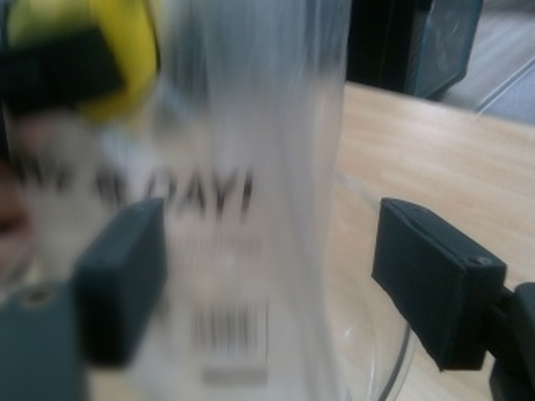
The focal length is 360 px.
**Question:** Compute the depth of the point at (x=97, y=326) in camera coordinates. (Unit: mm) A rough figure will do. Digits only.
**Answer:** 65

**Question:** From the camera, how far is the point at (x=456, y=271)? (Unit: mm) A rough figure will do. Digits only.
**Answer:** 72

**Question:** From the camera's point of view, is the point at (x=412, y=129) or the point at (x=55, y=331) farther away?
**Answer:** point at (x=412, y=129)

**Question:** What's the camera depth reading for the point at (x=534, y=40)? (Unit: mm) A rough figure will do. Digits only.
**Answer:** 2294

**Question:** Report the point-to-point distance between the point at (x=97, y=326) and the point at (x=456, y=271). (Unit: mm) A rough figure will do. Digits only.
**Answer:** 69

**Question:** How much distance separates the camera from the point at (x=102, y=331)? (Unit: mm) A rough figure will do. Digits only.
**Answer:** 66

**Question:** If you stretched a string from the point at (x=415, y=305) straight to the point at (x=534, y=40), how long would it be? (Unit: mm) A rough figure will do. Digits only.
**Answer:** 2880

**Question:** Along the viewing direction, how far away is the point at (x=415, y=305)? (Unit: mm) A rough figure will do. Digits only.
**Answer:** 86

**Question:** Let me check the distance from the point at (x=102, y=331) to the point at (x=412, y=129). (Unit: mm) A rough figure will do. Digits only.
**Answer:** 497

